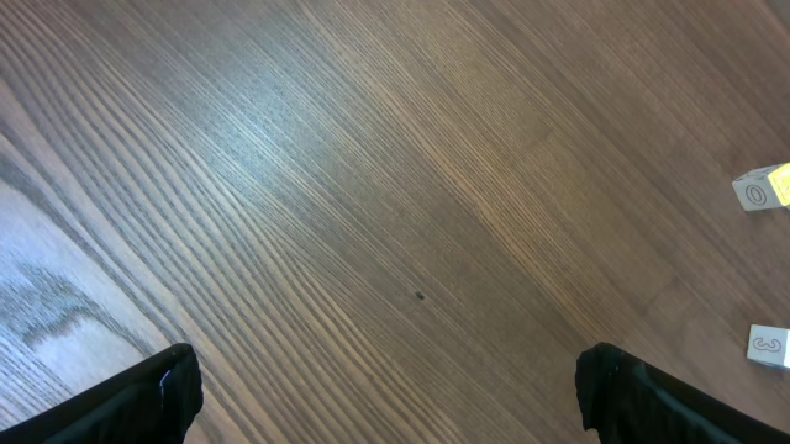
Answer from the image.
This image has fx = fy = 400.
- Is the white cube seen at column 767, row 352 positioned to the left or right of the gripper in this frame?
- right
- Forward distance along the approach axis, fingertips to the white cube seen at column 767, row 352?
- roughly 0.181 m
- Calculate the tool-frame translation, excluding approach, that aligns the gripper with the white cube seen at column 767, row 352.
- right by 0.311 m; down by 0.171 m
